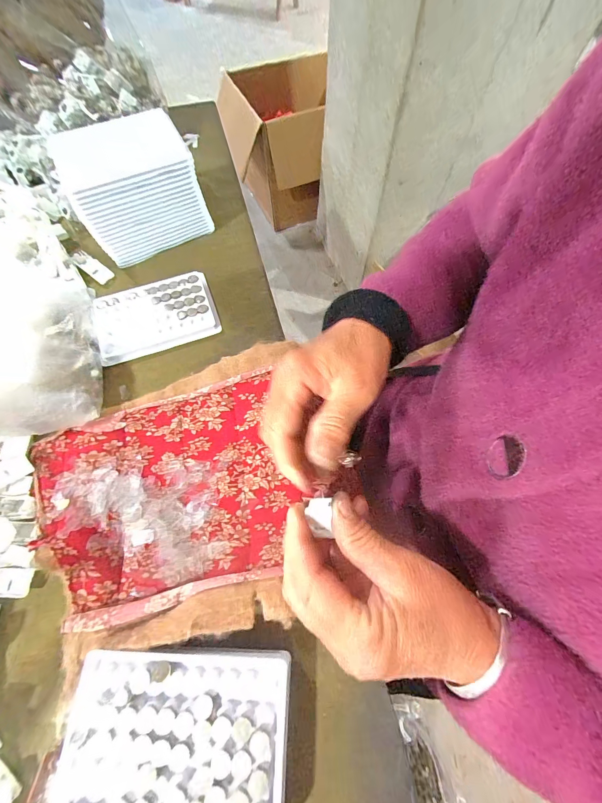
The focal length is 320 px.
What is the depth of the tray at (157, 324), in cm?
36.1
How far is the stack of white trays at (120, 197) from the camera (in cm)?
37.0
